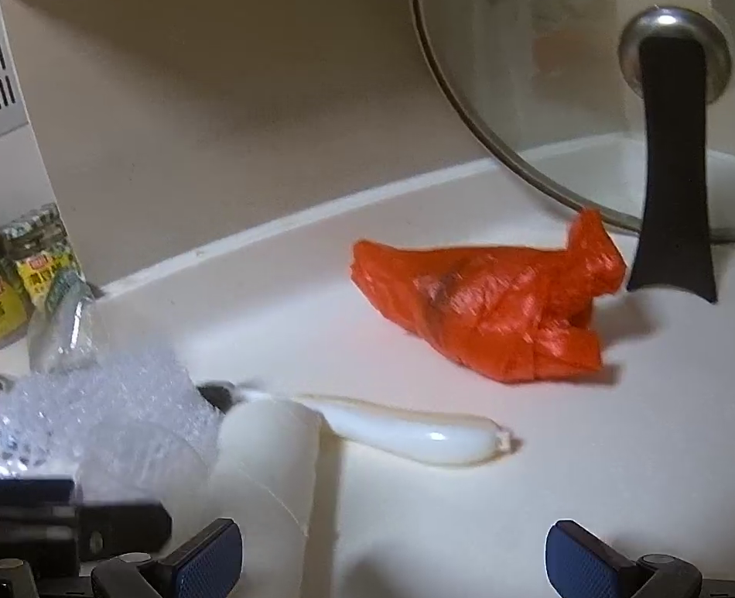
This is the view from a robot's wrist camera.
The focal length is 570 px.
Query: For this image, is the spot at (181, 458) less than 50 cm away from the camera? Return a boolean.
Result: True
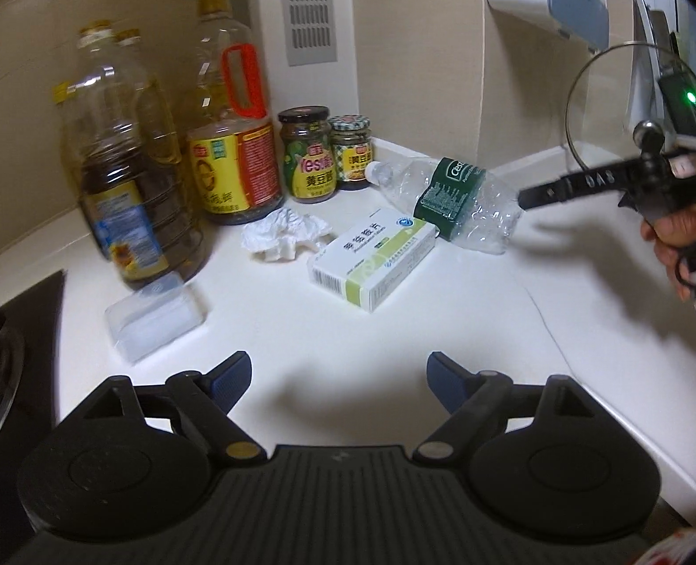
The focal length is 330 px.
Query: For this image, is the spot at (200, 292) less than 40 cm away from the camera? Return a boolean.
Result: True
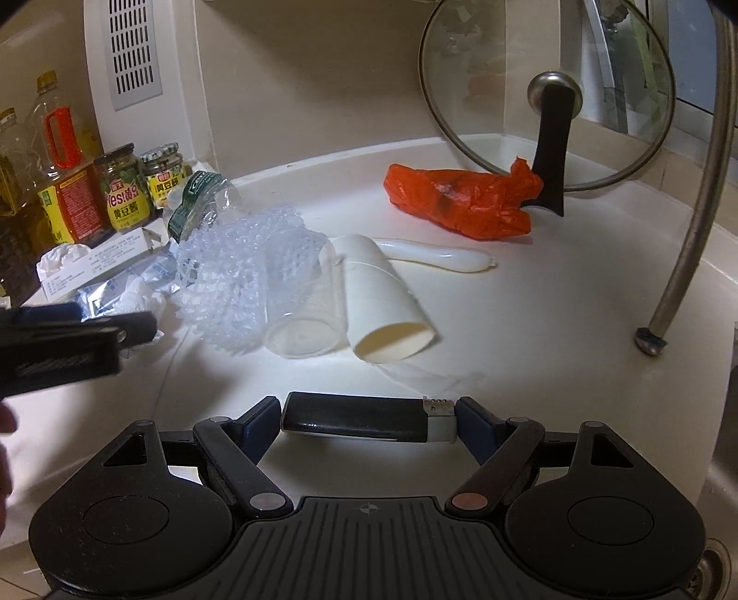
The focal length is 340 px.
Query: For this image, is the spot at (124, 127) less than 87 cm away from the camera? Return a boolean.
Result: True
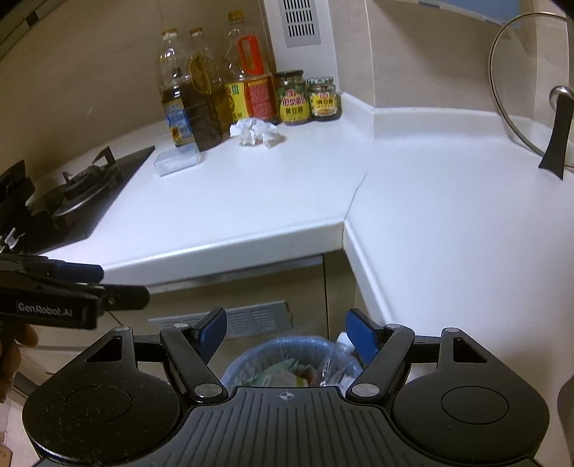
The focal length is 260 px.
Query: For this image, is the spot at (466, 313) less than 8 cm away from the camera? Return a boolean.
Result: False
